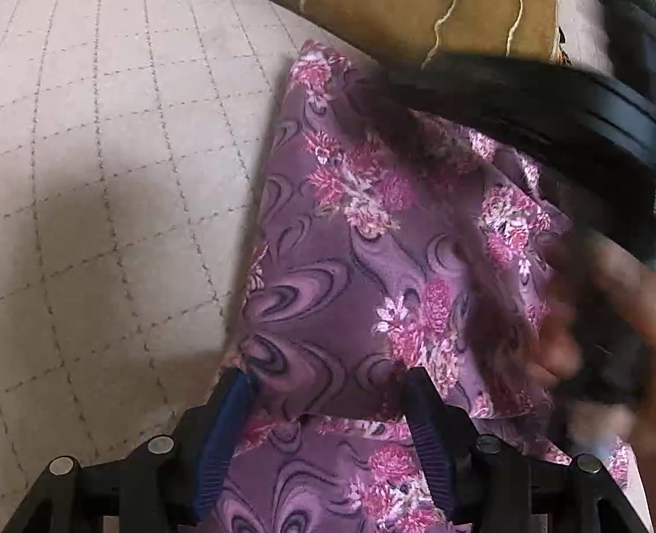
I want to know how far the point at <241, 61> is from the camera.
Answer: 18.5 centimeters
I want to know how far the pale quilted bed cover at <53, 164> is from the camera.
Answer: 11.9 centimeters
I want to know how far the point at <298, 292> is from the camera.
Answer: 13.3 centimeters
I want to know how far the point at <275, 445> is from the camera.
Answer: 11.6 centimeters
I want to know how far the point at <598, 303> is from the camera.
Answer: 9.8 centimeters
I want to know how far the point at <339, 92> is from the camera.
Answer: 17.3 centimeters
